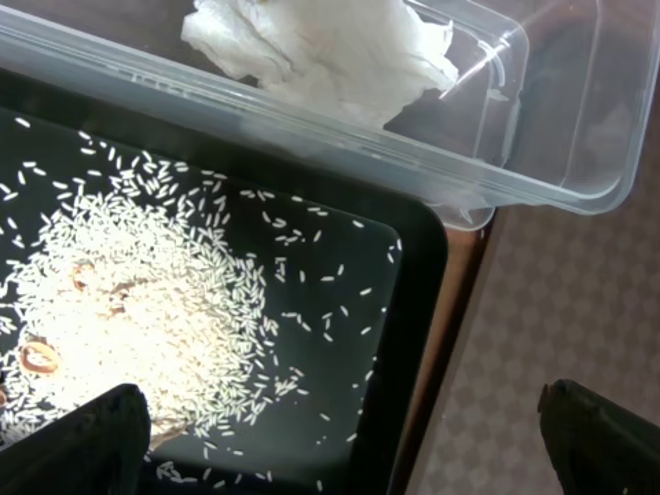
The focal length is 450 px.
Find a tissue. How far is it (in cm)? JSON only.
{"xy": [345, 55], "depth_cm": 23.5}
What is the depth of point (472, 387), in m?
0.277
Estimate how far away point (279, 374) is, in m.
0.251
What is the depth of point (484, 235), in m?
0.282
